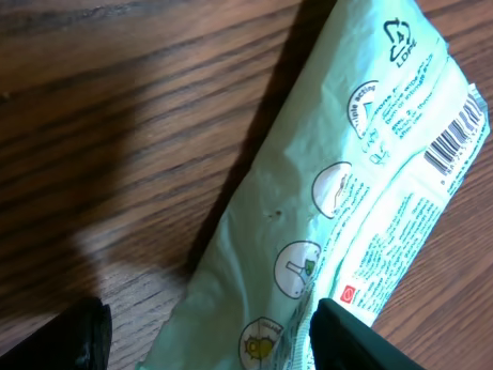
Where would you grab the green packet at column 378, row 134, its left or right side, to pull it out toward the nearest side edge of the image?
Right
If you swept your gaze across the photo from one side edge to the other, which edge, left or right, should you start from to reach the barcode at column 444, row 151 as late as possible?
Left
